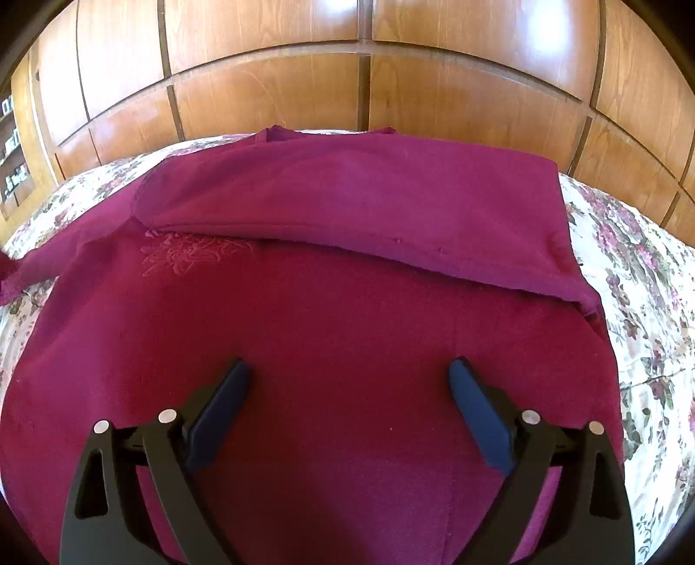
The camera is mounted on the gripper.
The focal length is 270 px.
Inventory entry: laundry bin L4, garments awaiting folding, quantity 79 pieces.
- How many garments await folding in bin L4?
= 79 pieces
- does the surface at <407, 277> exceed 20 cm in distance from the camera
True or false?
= false
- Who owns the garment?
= Can't tell from the photo.
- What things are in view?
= A dark red piece of clothing on a floral-patterned cloth, a curved wooden panel behind it, part of a shelf at the left, and two gripper fingers.
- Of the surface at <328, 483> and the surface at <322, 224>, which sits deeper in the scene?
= surface at <322, 224>
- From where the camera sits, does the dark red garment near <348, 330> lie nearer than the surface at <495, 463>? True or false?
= false
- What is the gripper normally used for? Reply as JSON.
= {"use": "grasping and holding objects"}
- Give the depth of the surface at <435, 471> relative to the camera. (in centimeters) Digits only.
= 7.7
